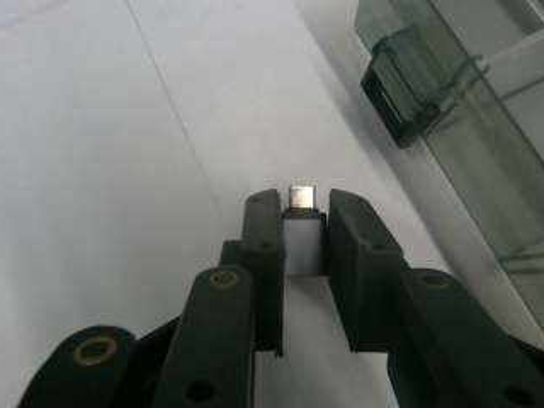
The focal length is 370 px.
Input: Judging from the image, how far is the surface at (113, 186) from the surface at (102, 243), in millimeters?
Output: About 20 mm.
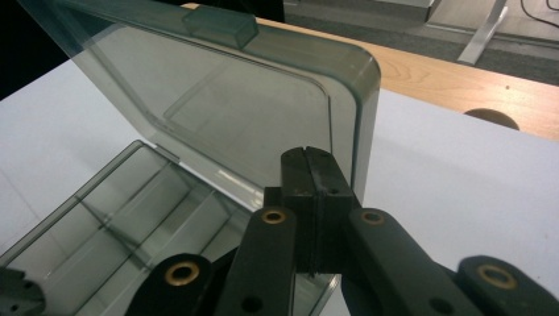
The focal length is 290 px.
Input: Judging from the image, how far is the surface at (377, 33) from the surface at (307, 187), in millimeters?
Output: About 1616 mm.
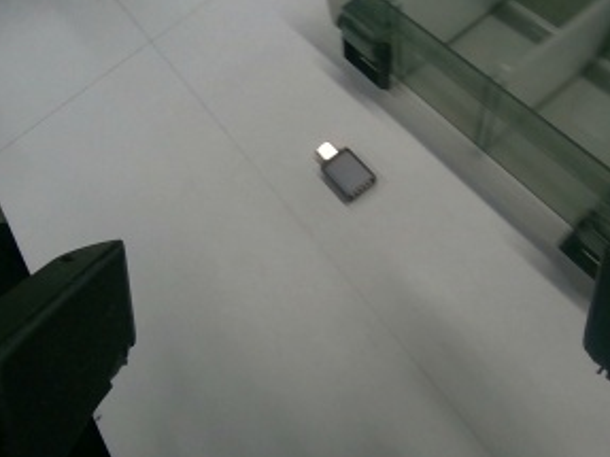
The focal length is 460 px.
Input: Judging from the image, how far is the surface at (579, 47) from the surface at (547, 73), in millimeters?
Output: About 15 mm.
